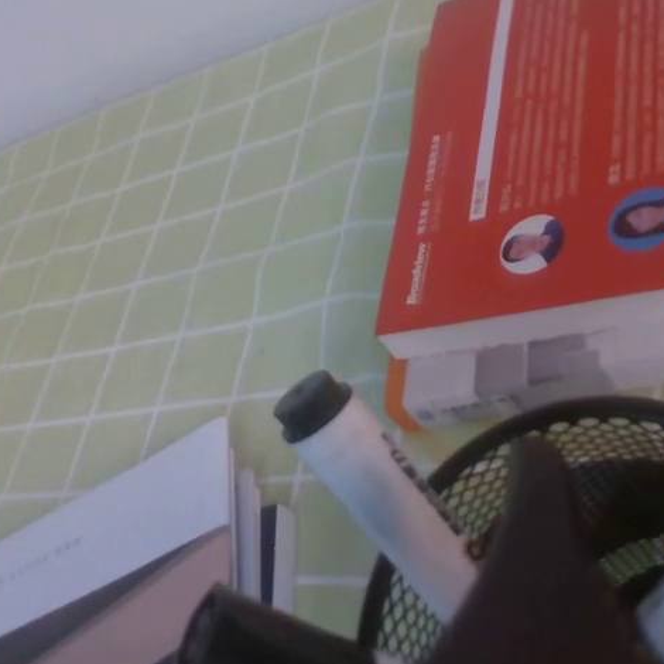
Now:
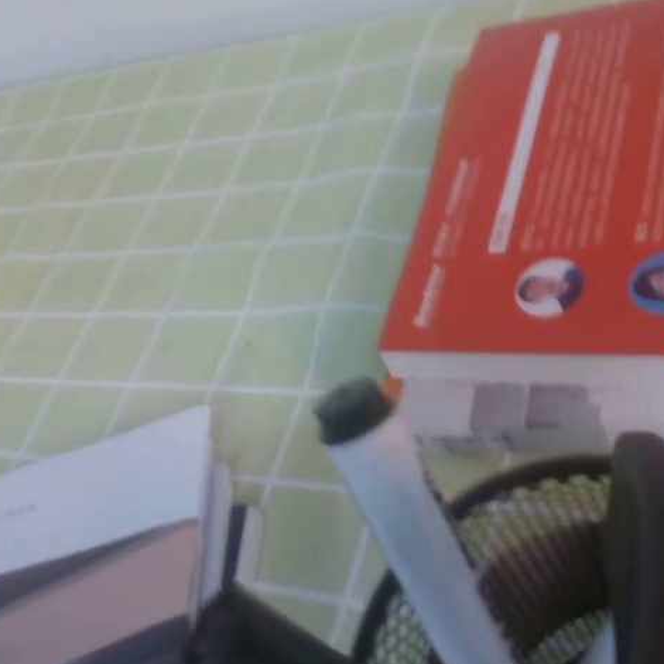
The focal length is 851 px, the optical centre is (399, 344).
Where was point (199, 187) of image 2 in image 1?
[196, 208]
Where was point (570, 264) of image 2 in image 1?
[548, 218]
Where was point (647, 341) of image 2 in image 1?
[633, 280]
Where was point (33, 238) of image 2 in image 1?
[50, 285]
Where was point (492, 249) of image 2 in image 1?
[473, 217]
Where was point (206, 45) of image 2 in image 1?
[186, 71]
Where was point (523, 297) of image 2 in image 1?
[507, 258]
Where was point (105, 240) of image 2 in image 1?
[116, 275]
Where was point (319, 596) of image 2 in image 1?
[357, 582]
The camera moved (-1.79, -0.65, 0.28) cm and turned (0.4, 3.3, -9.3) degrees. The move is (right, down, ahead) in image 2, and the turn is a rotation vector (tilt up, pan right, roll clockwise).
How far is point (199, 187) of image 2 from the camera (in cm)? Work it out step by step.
Same point in image 1: (196, 208)
Lens distortion: small
With the camera's turn undone = (196, 208) rotated by (-0.4, -3.3, 9.3) degrees = (169, 177)
Shift in x = 169 - 199 = -30 px
Pixels from centre = 169 - 399 = -230 px
Depth = (focal length × move right - pixels from centre × move ahead) / shift = (851 × (-1.79) - (-230) × 0.28) / (-30) = (-1523.29 - (-64.4)) / (-30) = -1458.89 / (-30) = 48.6 cm
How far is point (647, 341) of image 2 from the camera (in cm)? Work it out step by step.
Same point in image 1: (633, 280)
Lens distortion: small
With the camera's turn undone = (633, 280) rotated by (-0.4, -3.3, 9.3) degrees = (588, 321)
Shift in x = 588 - 647 = -59 px
Pixels from centre = 588 - 399 = 189 px
Depth = (focal length × move right - pixels from centre × move ahead) / shift = (851 × (-1.79) - 189 × 0.28) / (-59) = (-1523.29 - 52.92) / (-59) = -1576.21 / (-59) = 26.7 cm
